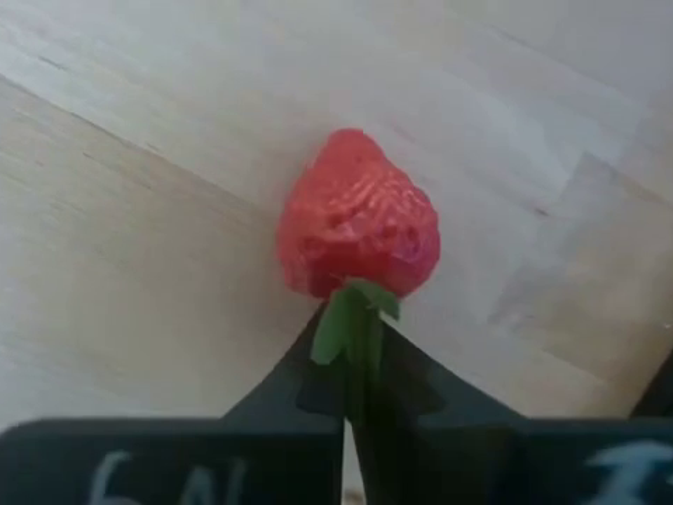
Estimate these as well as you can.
Find the depth of the spot at pixel (x=303, y=396). In cm, please. Leave out the unit.

6.3

From this vantage point, how far off is the spot at pixel (x=325, y=300), in cm? Leave out the unit.

9.6

Straight-line distance, the spot at pixel (x=87, y=291) to the spot at pixel (x=612, y=114), in cm? Leave out the unit.

12.2

Compute the depth of the spot at pixel (x=648, y=232) in camera coordinates. In cm, please. Leave out the unit.

11.3

Estimate the camera's range to the spot at pixel (x=471, y=355). In cm, please. Leave out the unit.

11.2

What's the camera depth reading for the spot at pixel (x=163, y=357), in cm? Leave out the unit.

9.9

Where along the depth axis is the spot at pixel (x=87, y=291), counting from the camera, in cm? Leave out the unit.

9.3

What depth does the camera see the spot at pixel (x=612, y=114) at, in cm? Leave out the unit.

10.6

